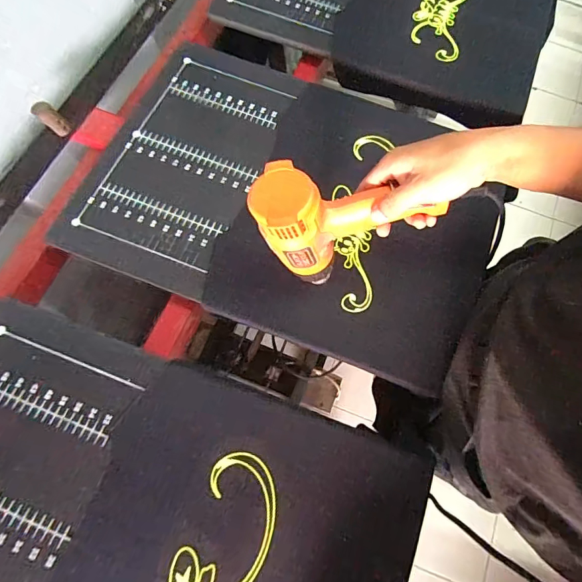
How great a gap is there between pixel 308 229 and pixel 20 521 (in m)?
0.47

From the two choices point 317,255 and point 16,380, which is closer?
point 317,255

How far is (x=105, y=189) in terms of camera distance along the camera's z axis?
0.63 meters

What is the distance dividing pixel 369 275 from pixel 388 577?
1.110ft

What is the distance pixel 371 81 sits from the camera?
2.235 ft

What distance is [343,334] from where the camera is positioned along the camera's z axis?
0.56 metres

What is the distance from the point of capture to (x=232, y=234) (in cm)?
59.3

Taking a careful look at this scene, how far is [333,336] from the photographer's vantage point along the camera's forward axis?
556 millimetres

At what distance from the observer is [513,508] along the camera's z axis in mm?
375

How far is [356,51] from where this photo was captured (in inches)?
25.92

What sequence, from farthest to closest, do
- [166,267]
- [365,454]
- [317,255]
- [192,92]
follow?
[192,92]
[166,267]
[365,454]
[317,255]

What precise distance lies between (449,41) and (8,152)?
0.75 meters

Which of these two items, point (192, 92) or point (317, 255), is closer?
point (317, 255)

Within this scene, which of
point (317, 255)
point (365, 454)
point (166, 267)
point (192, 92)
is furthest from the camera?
point (192, 92)

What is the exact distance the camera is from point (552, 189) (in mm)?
348

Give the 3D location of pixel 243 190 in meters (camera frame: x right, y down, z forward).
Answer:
(-0.066, -0.156, 0.609)

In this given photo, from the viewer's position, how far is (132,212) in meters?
0.62

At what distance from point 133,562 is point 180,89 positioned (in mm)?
638

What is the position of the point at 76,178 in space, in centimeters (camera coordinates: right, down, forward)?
(-33.8, -18.9, 69.5)

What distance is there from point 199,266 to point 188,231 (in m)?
0.06

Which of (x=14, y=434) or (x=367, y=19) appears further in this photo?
(x=367, y=19)

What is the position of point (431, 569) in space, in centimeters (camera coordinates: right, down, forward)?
(43.2, 80.8, 128.8)
